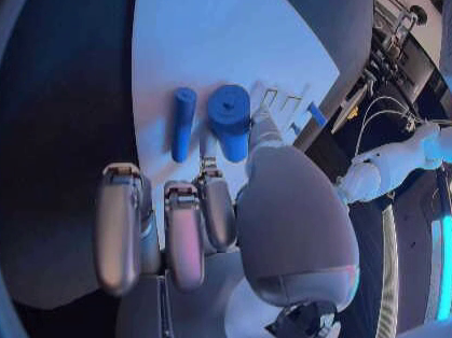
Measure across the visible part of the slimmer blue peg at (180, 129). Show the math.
Physical size ≈ 4.8 cm
Edges: (176, 160), (186, 87)
Apparent size = √((186 − 176)² + (160 − 87)²) = 74 px
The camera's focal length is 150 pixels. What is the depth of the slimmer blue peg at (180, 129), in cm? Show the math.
Distance from the camera = focal length × physical size ÷ apparent size = 150 × 4.8 ÷ 74 = 9.7 cm
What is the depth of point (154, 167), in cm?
12.0
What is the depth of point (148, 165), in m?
0.113
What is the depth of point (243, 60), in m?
0.109
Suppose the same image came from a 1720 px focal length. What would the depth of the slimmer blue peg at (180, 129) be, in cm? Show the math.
Distance from the camera = focal length × physical size ÷ apparent size = 1720 × 4.8 ÷ 74 = 111.6 cm
